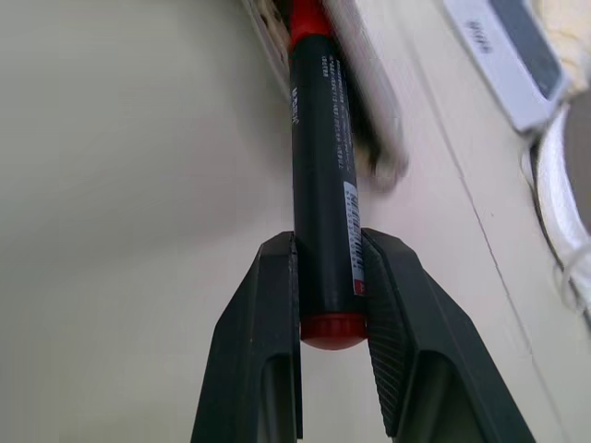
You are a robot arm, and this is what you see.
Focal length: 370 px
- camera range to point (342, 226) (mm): 92
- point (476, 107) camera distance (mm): 291
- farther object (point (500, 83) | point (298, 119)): point (500, 83)
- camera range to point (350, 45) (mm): 116
